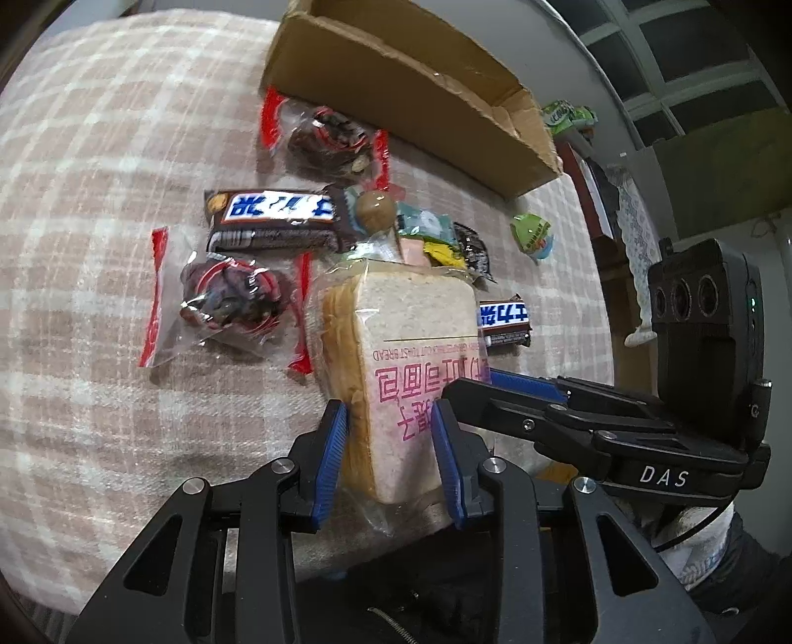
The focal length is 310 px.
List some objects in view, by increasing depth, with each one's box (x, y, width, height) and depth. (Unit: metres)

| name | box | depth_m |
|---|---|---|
| red clear snack packet | [139, 228, 171, 146] | 0.115 |
| brown candy bar | [205, 185, 150, 67] | 0.123 |
| red clear snack packet | [259, 86, 130, 104] | 0.149 |
| round brown candy | [355, 190, 41, 45] | 0.171 |
| green snack bag | [396, 202, 61, 45] | 0.195 |
| yellow candy wrapper | [423, 240, 43, 29] | 0.204 |
| brown candy bar | [480, 295, 52, 52] | 0.204 |
| black candy wrapper | [453, 222, 42, 60] | 0.220 |
| green snack bag | [510, 213, 44, 47] | 0.267 |
| green snack bag | [542, 100, 56, 36] | 0.644 |

